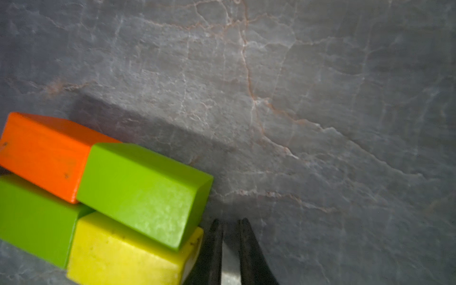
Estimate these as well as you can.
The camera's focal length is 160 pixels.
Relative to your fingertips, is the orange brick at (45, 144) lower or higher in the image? higher
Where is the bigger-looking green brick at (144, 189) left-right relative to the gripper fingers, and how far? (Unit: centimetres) left 4.0 centimetres
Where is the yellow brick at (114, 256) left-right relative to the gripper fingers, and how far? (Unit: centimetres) left 5.4 centimetres
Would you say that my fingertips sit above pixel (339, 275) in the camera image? yes
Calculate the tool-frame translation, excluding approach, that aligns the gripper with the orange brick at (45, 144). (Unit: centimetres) left 9.9 centimetres, up 4.7 centimetres
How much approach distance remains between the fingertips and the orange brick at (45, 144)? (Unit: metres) approximately 0.012 metres
